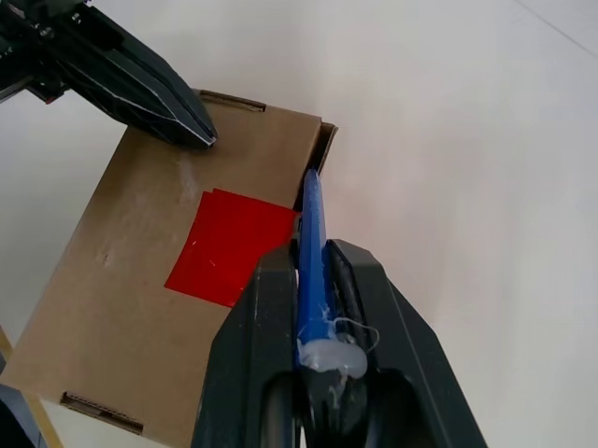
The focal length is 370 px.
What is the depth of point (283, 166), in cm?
14.8
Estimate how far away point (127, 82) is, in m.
0.141
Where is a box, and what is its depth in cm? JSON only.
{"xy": [113, 347], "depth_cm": 12.1}
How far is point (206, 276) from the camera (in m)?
0.131
